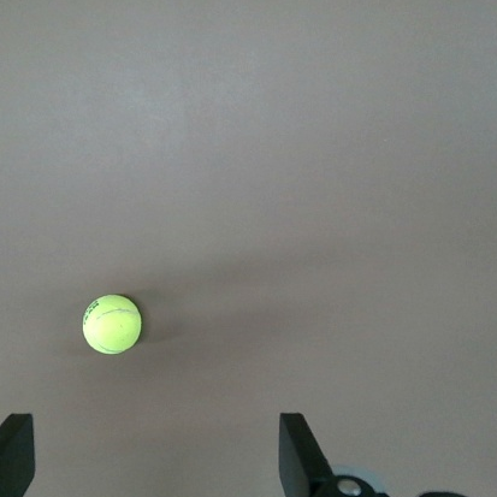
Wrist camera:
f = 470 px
the yellow-green tennis ball located at column 112, row 317 distance (gripper tips) (mm) ... 346
